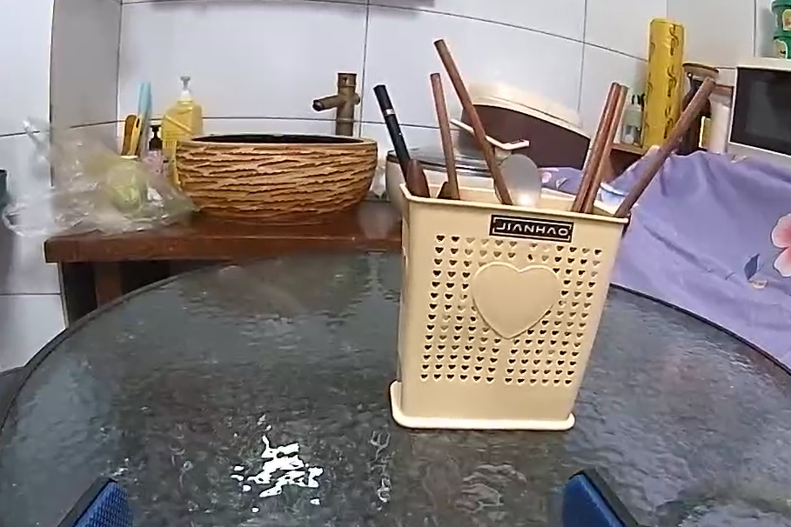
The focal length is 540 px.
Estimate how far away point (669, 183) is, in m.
1.006
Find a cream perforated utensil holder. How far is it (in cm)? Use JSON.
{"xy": [503, 297], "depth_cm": 31.5}
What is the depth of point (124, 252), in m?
0.801
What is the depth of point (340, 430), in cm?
35.1
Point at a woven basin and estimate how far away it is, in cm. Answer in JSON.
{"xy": [231, 176], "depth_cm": 82.7}
